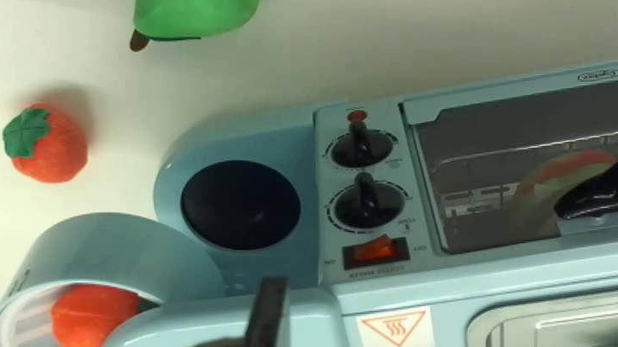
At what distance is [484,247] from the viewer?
0.959 ft

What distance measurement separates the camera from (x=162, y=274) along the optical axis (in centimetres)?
31.1

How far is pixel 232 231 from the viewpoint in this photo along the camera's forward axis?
1.564 ft

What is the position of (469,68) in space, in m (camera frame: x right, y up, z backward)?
(0.113, 0.073, -0.443)

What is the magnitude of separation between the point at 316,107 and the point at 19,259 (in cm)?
29.7

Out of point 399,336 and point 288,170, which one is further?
point 288,170

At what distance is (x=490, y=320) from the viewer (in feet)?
0.944

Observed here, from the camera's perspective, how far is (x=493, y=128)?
380mm

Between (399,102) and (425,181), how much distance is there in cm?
8.9

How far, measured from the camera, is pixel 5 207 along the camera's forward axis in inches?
20.11

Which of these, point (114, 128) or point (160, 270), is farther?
point (114, 128)

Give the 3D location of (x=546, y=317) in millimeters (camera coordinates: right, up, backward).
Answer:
(112, -68, -287)

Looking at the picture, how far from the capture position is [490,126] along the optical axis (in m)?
0.382

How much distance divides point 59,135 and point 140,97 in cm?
6.1

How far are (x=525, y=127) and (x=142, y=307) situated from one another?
0.242m

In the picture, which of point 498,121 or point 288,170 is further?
point 288,170

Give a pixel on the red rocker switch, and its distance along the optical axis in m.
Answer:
[375,251], 0.302 m

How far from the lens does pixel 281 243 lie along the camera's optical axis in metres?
0.478
